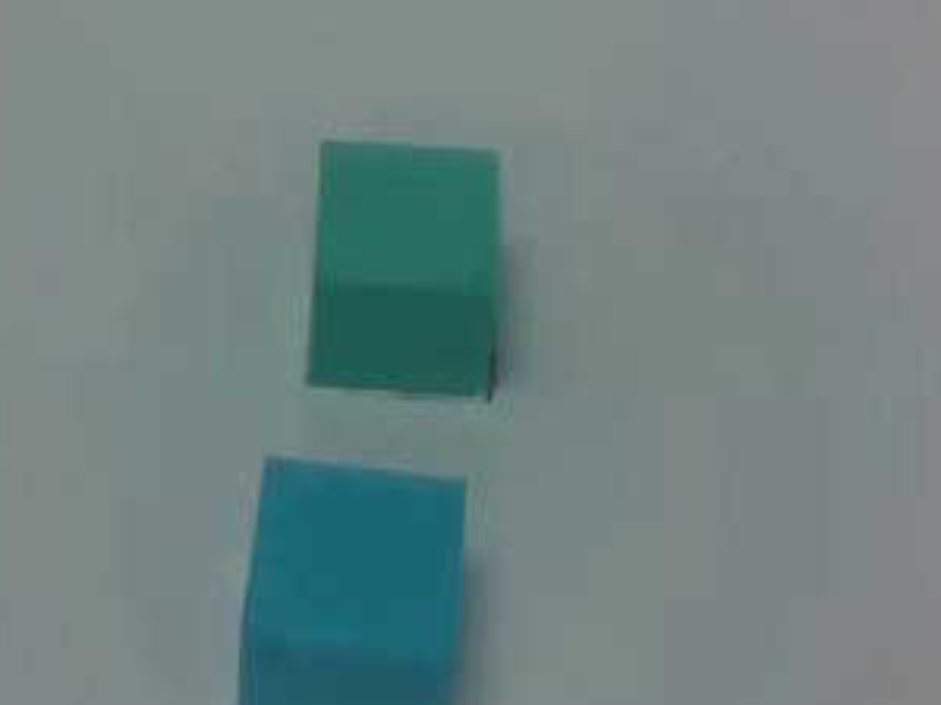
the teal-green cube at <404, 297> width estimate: 0.040m
